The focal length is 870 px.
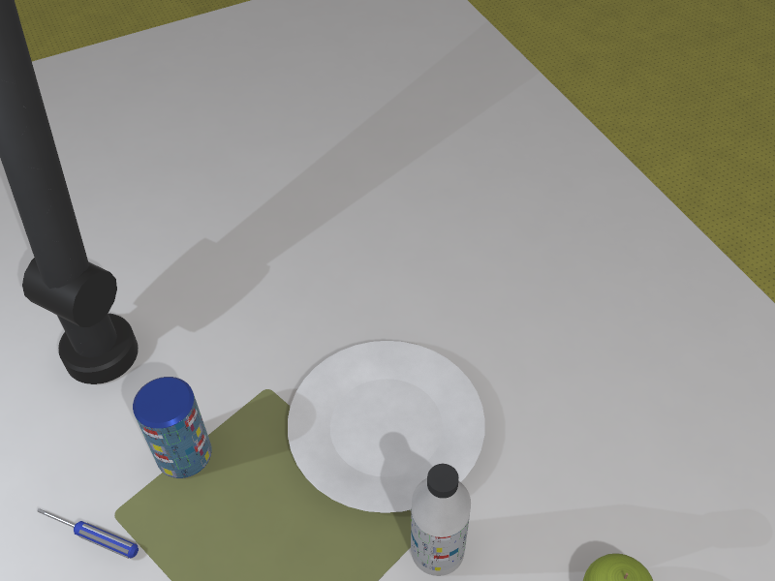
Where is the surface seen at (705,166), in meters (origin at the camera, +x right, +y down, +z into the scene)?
(0.908, -0.355, 2.470)

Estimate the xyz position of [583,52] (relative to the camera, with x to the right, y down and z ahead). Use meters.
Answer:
(0.639, -0.775, 2.820)

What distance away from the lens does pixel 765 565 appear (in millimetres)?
938

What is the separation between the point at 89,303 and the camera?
1000mm

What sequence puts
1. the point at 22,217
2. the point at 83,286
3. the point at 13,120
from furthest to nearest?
the point at 83,286 > the point at 22,217 > the point at 13,120

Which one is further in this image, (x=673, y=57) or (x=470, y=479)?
(x=673, y=57)

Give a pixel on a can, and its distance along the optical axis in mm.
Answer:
(172,426), 925 mm

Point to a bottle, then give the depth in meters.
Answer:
(440, 521), 0.840 meters

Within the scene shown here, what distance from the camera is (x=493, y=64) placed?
1513 millimetres

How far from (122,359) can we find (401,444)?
1.205 ft

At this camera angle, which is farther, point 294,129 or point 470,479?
point 294,129

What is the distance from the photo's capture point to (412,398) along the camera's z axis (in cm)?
107.4

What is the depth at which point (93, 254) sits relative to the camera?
4.073 feet

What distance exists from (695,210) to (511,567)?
5.465ft

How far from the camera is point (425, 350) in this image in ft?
3.627

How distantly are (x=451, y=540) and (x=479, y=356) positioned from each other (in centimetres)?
30.4

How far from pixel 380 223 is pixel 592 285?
31.7cm

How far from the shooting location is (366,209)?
129.1 cm

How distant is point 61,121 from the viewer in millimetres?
1431
